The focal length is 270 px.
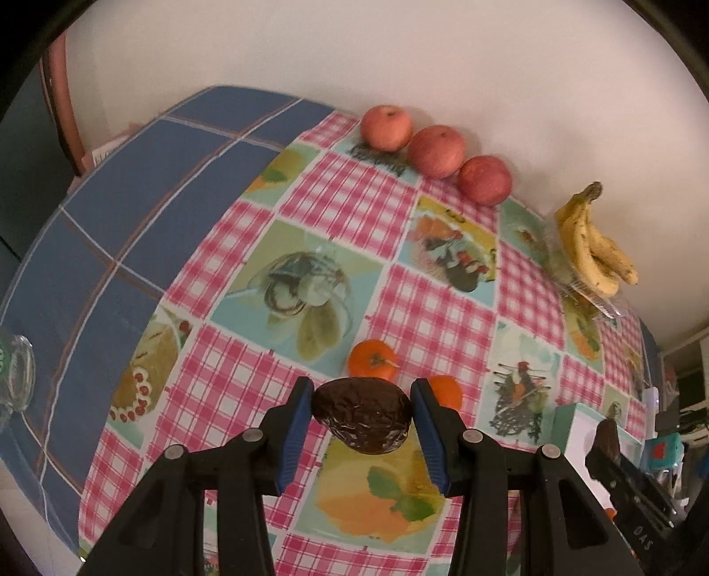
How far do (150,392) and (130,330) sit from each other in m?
0.057

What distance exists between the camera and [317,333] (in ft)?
0.694

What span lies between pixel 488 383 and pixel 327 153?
31.3cm

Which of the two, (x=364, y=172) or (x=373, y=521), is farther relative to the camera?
(x=364, y=172)

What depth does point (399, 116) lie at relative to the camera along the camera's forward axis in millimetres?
285

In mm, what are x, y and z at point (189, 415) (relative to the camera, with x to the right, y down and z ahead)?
(-124, 76, 162)

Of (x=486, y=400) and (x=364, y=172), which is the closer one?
(x=486, y=400)

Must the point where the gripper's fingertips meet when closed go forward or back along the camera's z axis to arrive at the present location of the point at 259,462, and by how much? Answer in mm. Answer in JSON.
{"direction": "back", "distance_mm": 66}

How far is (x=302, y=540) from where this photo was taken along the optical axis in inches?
5.72

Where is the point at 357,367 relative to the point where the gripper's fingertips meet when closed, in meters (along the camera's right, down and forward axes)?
(-0.001, 0.004, 0.056)

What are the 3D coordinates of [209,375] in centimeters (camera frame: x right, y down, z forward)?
(-11.2, 4.7, 17.7)

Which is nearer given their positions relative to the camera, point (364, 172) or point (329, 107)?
point (364, 172)

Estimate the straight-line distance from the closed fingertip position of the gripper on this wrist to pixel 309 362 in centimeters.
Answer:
8.0

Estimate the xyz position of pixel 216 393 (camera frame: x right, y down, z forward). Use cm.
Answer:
(-10.5, 6.0, 17.4)

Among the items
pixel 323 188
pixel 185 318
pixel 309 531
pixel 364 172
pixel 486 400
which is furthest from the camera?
pixel 364 172

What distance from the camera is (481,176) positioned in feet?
0.968

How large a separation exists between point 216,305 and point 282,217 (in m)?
0.105

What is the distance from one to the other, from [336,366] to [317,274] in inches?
3.17

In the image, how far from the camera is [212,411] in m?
0.168

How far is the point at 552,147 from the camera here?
0.280 metres

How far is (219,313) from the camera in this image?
0.197m

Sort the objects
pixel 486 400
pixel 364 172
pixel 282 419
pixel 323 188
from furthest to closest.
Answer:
1. pixel 364 172
2. pixel 323 188
3. pixel 486 400
4. pixel 282 419

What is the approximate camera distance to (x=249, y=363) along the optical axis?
189mm

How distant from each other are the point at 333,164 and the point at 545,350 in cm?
33.3

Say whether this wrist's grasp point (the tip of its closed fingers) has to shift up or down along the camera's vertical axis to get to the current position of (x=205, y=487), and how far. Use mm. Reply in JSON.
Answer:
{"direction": "down", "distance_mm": 17}

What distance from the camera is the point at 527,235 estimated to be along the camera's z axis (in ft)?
1.130

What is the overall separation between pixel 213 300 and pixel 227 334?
3.2 centimetres
